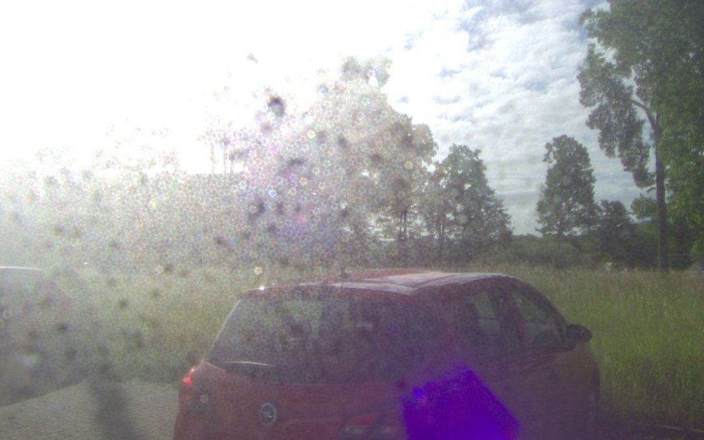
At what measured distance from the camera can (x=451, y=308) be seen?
10.0 feet

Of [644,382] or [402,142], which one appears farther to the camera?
[402,142]

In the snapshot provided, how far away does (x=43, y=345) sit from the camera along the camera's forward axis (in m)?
9.08

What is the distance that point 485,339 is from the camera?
328 centimetres

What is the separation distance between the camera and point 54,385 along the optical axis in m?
7.83

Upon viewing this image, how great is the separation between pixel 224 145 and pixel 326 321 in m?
52.9

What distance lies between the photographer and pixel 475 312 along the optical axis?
3.23m

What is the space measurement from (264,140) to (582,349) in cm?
5289

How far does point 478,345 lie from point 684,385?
3.68 m

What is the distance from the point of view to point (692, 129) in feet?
77.3

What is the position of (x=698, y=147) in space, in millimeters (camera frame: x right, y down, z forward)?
(13171, -2644, 24477)

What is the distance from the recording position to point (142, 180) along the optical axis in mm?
70783

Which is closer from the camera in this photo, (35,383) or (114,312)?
(35,383)

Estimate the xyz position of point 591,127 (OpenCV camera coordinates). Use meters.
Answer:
(16.79, -6.19, 45.12)

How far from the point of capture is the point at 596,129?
4515cm

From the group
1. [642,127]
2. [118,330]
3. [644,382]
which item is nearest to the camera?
[644,382]

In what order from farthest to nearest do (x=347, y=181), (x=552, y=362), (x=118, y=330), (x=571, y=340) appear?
(x=347, y=181) > (x=118, y=330) > (x=571, y=340) > (x=552, y=362)

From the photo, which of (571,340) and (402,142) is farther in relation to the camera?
(402,142)

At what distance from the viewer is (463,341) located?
9.90 ft

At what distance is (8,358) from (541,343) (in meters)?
7.57

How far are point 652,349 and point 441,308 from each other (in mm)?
4714

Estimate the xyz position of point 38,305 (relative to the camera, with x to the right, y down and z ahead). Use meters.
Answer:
(-4.50, 1.19, 9.05)

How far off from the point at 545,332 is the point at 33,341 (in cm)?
758
